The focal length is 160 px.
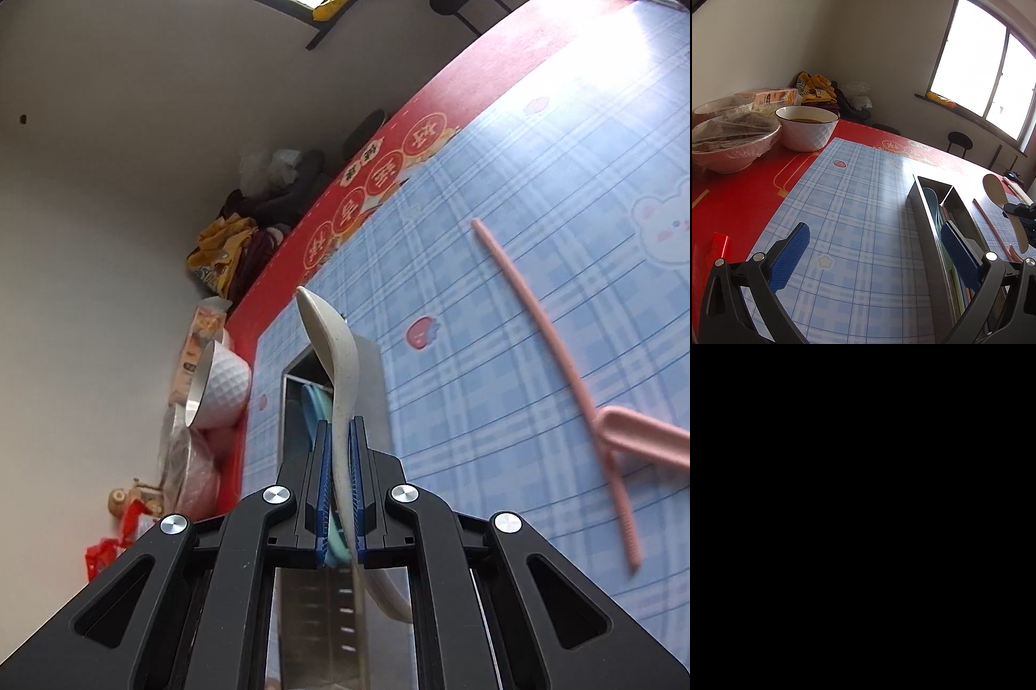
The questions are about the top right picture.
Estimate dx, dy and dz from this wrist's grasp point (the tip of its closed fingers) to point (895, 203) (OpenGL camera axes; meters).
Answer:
(0.043, -0.015, -0.134)

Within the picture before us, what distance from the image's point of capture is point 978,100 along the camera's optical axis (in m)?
1.192

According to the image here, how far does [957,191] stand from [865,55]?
1.238 metres

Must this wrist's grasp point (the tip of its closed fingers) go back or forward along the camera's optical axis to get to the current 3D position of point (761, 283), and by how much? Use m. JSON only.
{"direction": "back", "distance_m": 0.083}

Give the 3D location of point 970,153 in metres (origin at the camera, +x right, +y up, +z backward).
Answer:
(1.015, 0.186, -1.312)

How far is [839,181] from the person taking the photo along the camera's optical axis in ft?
0.917

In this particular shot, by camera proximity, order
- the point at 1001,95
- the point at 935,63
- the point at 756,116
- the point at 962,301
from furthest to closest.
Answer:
the point at 1001,95, the point at 935,63, the point at 756,116, the point at 962,301

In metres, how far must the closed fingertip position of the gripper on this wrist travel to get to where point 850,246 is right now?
0.071

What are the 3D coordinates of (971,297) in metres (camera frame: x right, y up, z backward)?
(0.132, -0.157, -0.124)

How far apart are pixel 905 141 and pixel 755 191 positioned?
51.2 cm

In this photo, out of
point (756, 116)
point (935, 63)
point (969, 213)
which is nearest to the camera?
point (969, 213)

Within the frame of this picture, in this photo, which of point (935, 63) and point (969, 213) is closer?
point (969, 213)

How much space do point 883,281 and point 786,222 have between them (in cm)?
13.2

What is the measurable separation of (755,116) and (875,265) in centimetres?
31.0

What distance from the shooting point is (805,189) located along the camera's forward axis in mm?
239

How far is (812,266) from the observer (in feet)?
0.463

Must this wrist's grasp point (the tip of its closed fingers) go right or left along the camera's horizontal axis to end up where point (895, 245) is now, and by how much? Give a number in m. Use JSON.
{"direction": "right", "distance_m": 0.032}

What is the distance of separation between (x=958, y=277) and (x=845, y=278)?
0.473 ft

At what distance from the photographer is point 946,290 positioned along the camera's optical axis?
4.21 inches

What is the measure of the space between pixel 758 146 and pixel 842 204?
6.11 inches

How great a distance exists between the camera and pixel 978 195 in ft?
1.225

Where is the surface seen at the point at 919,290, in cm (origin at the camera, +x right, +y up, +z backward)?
(6.0, -13.1, -13.8)

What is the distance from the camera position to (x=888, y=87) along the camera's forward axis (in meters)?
1.151

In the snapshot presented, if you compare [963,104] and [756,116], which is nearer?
[756,116]

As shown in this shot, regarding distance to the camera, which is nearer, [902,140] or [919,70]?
[902,140]

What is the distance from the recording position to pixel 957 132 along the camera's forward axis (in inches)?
47.29

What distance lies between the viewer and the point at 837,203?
23.2 cm
